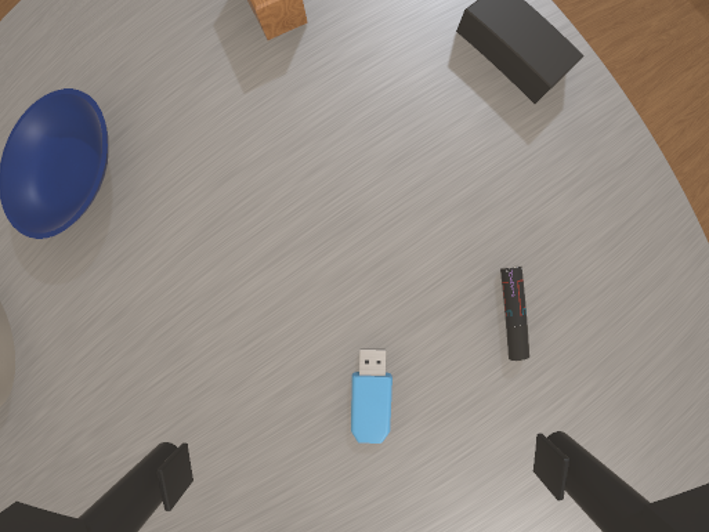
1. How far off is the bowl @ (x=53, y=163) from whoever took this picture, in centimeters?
It's roughly 19.8 cm from the lens.
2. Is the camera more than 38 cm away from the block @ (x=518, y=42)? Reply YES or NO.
NO
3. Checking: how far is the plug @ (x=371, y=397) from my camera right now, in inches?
Looks like 7.4 in.
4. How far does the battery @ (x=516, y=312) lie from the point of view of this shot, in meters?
Somewhere near 0.187 m.
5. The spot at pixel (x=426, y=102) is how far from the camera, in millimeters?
The spot at pixel (x=426, y=102) sits about 199 mm away.
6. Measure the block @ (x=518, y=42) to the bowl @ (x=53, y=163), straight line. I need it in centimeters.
Roughly 25.5 cm.
